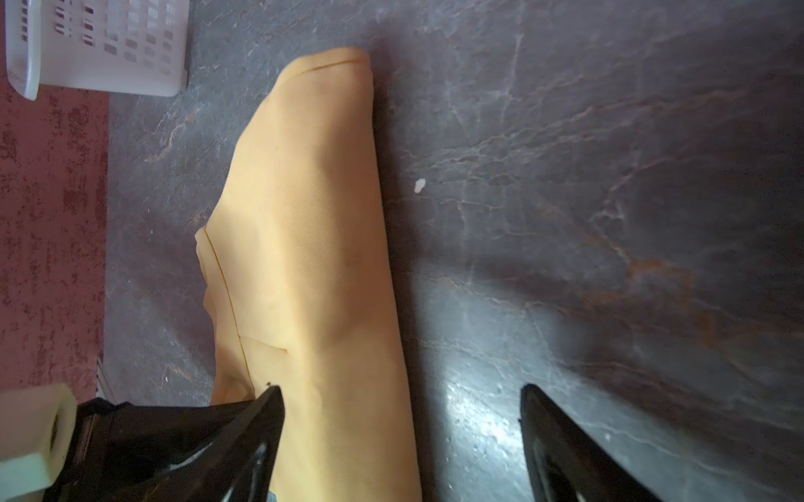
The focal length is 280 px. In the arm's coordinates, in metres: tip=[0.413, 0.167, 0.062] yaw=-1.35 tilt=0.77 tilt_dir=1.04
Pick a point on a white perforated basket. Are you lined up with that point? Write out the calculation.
White perforated basket: at (85, 44)
Where the gripper would land if lowered straight down: (457, 362)
Gap right in the image ≈ -0.277 m
Gap up in the image ≈ 0.203 m
Image right, in the arm's axes = (cos(yaw), sin(yaw)) = (cos(-1.35), sin(-1.35)) = (0.219, -0.976)
Image up, in the arm's axes = (-sin(yaw), cos(yaw)) = (0.976, 0.219)
Move = gap right * image right + gap up * image up = -0.277 * (0.219, -0.976) + 0.203 * (0.976, 0.219) = (0.137, 0.315) m
Goal = tip + move = (0.413, 0.167) + (0.137, 0.315) = (0.550, 0.482) m
Distance to move = sqrt(0.137^2 + 0.315^2) = 0.344 m
Lined up (within 0.02 m)? 0.344 >= 0.02, so no
